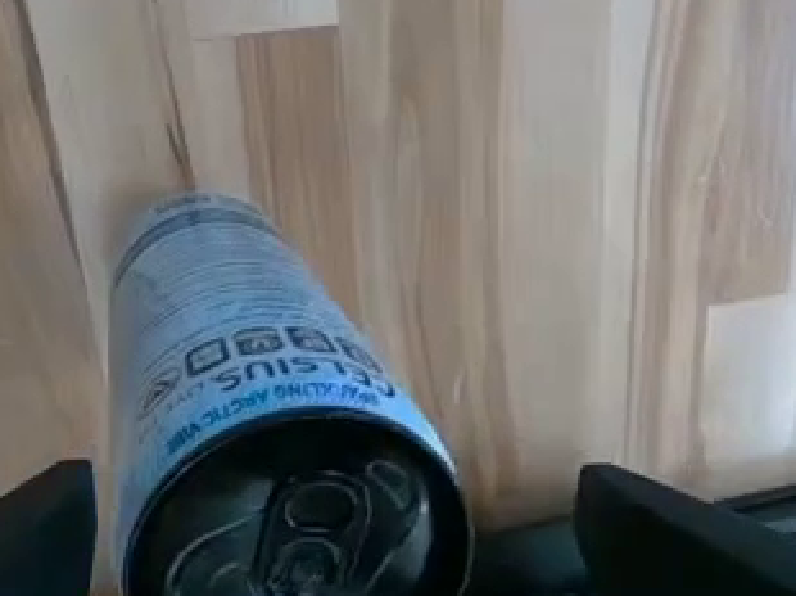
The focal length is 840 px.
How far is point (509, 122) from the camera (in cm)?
26.8
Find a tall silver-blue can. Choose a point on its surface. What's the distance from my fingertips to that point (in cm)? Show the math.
Where the fingertips would meet: pixel (361, 494), depth ≈ 10.9 cm
Tall silver-blue can: pixel (263, 445), depth ≈ 11.9 cm
Forward = object depth − fingertip depth = 11.9 − 10.9 = 1.0 cm
Right of the fingertips ≈ -1.3 cm
Down from the fingertips ≈ -0.5 cm
Total distance = √(forward² + right² + down²) = √(1.0² + (-1.3)² + (-0.5)²) = 1.7 cm
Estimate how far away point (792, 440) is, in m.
0.335
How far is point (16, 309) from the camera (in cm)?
26.1
